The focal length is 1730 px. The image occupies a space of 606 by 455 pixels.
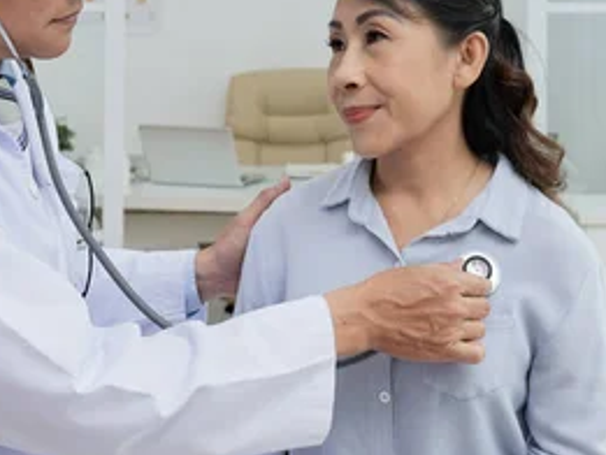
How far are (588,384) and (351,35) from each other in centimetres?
46

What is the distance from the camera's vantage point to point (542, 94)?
4.26m

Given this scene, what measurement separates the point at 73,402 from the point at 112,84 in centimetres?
312

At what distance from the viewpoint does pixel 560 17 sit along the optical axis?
170 inches

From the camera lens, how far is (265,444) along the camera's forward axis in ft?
5.06

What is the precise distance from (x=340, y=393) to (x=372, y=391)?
1.6 inches

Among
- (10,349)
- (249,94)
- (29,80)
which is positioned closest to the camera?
(10,349)

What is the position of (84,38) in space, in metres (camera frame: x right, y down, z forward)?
(-0.58, -0.50, 4.54)

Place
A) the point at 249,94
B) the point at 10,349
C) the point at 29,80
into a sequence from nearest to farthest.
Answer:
the point at 10,349 < the point at 29,80 < the point at 249,94

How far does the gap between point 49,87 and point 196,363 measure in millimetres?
3107

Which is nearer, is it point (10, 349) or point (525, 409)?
point (10, 349)

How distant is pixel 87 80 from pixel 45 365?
3143 millimetres

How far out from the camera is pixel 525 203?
1.91 metres

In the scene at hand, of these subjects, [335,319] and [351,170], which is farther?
[351,170]

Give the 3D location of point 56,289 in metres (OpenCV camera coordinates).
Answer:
(-0.22, 0.05, 1.51)

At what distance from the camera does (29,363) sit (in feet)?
4.79

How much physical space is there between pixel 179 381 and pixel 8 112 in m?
0.39

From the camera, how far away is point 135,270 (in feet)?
6.87

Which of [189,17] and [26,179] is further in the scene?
[189,17]

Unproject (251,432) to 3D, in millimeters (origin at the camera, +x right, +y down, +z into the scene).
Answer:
(-45, 182, 1530)

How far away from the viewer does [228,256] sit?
2093mm

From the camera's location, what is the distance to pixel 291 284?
194cm

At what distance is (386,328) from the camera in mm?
1605
